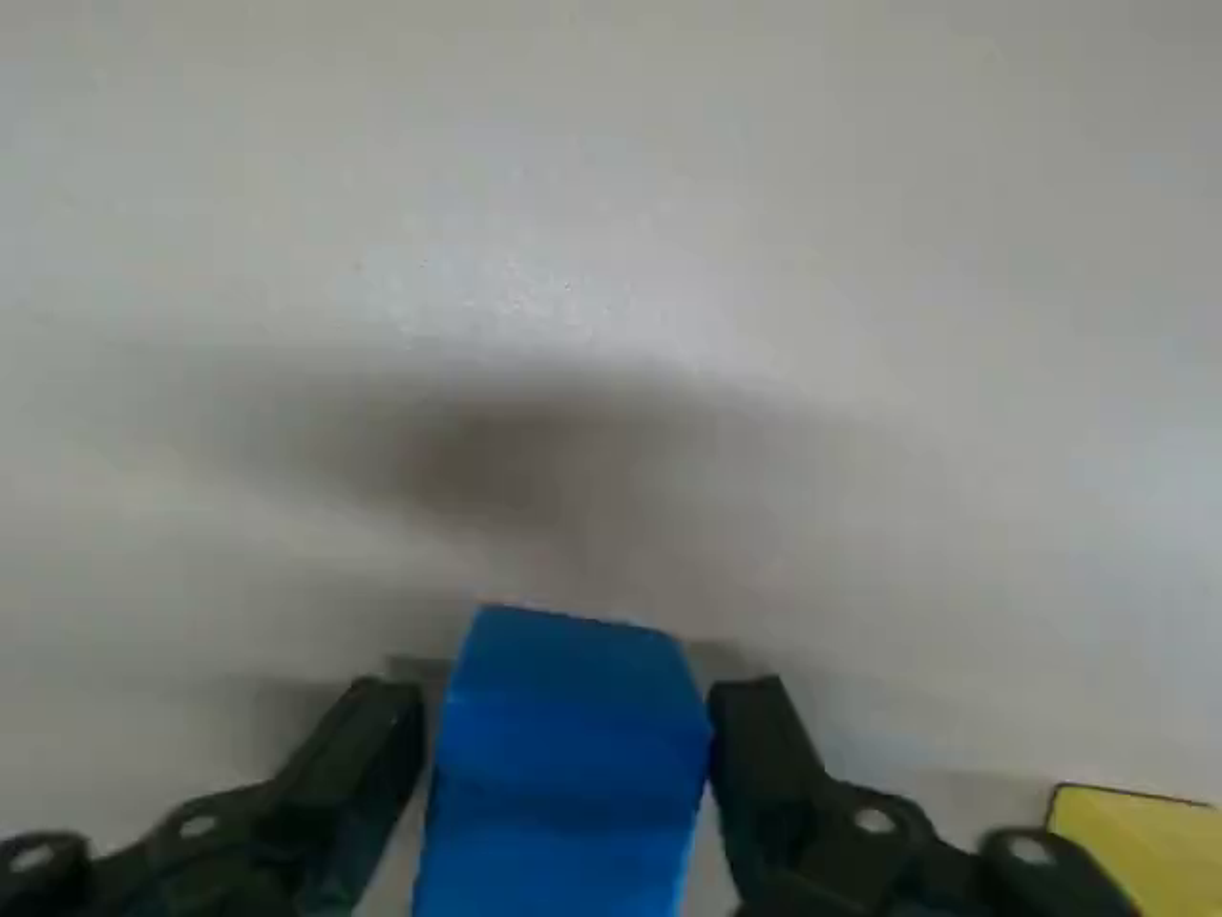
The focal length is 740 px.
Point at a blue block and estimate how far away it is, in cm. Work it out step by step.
Location: (575, 736)
Endpoints: (435, 757), (699, 797)
Size in the image = √((699 - 435)² + (797 - 757)²) = 267 px
Physical size ≈ 4.7 cm
Depth = focal length × physical size / size in the image = 740 × 4.7 / 267 = 13.0 cm
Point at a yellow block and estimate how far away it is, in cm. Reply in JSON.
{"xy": [1159, 845], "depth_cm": 17.1}
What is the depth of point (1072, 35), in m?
0.17
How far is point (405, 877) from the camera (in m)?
0.18
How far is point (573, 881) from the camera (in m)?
0.13
